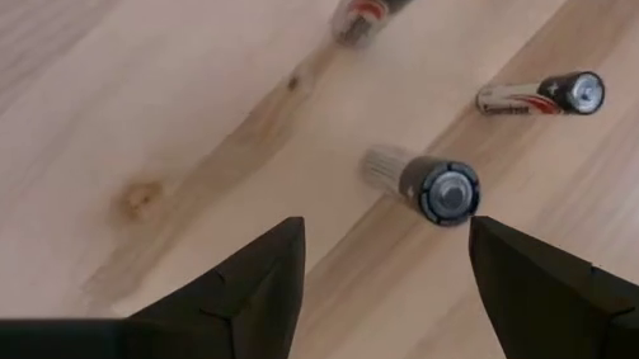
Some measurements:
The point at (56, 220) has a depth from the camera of 12 centimetres.
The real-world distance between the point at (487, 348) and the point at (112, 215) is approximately 13 centimetres.
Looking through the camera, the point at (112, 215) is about 12 centimetres away.
